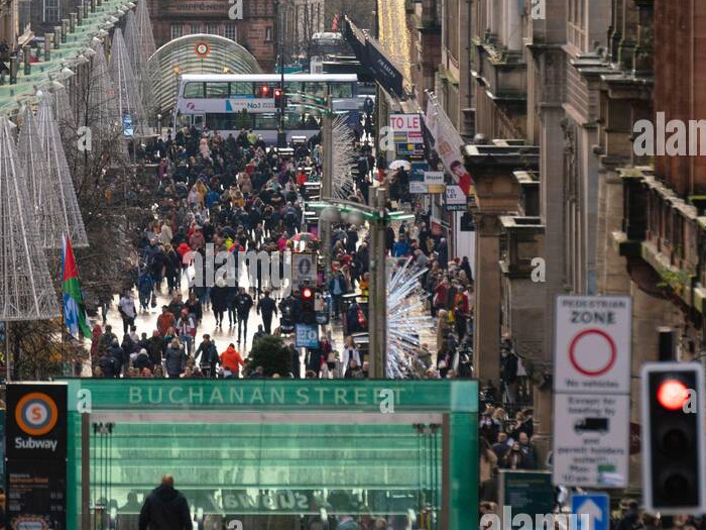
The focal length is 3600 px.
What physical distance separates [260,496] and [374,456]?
106cm

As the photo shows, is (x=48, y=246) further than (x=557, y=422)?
Yes

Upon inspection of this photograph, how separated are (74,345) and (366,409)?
92.1 feet

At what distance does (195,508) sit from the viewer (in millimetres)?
31210

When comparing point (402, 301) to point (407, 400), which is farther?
point (402, 301)

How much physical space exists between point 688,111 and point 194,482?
1330cm

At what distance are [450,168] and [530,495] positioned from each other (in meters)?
38.7

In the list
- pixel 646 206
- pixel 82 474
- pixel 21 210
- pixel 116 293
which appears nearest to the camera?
pixel 82 474

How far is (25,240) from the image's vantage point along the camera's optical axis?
173 feet

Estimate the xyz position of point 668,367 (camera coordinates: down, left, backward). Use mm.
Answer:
(549, -1679, -19246)

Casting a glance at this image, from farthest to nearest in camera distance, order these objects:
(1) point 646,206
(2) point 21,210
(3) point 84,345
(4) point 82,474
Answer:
(3) point 84,345
(2) point 21,210
(1) point 646,206
(4) point 82,474

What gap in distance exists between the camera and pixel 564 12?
6326 cm

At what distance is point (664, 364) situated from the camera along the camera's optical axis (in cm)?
1939

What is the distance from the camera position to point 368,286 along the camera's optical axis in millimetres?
69985

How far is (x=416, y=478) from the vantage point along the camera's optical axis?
103 ft

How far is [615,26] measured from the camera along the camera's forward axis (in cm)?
5086

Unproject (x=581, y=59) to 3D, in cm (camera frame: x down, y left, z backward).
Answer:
(-314, -348, -5507)

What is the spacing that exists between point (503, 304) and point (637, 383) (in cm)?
1813

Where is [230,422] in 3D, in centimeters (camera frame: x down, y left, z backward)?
(139, 108, -3170)

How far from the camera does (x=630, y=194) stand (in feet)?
148

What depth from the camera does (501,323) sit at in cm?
6499

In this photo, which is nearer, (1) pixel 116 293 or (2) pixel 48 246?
(2) pixel 48 246

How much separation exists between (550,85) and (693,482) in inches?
1723
